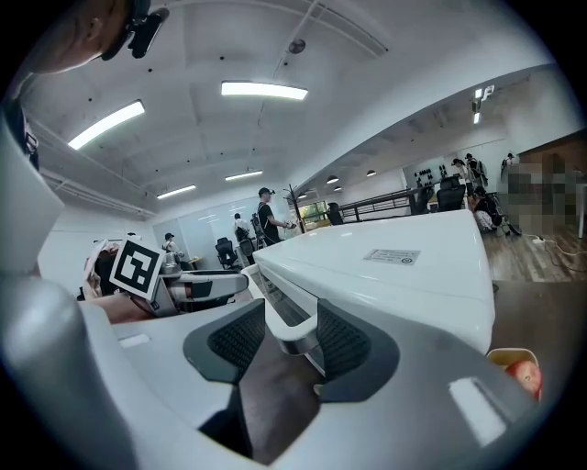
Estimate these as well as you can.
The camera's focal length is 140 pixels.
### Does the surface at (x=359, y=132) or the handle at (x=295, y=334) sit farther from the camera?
the surface at (x=359, y=132)

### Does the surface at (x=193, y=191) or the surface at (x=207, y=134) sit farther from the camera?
the surface at (x=193, y=191)

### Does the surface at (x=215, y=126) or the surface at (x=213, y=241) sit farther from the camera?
the surface at (x=213, y=241)

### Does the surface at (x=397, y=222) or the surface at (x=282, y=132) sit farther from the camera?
the surface at (x=282, y=132)

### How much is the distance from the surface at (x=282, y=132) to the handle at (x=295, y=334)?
4.61 m

